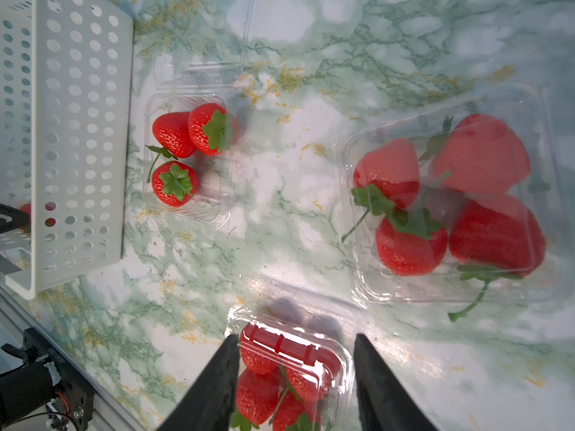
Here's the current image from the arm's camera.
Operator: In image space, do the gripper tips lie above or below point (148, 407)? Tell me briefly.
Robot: The gripper tips appear above point (148, 407) in the image.
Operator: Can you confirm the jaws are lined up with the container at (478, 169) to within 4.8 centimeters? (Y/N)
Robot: N.
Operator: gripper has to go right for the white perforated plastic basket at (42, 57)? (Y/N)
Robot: N.
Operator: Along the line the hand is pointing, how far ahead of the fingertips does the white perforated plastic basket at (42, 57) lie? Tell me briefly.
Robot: The white perforated plastic basket at (42, 57) is 16.0 centimeters ahead.
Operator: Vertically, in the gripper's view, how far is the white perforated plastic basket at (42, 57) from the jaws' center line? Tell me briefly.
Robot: Approximately 10.5 centimeters up.
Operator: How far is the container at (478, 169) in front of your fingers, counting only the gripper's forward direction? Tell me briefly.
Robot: 5.8 centimeters.
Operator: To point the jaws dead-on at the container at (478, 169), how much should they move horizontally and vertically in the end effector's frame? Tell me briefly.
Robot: Shift 9.6 centimeters right and 5.0 centimeters up.
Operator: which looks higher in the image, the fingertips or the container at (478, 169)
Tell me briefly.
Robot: In the image, the container at (478, 169) appears higher than the fingertips.
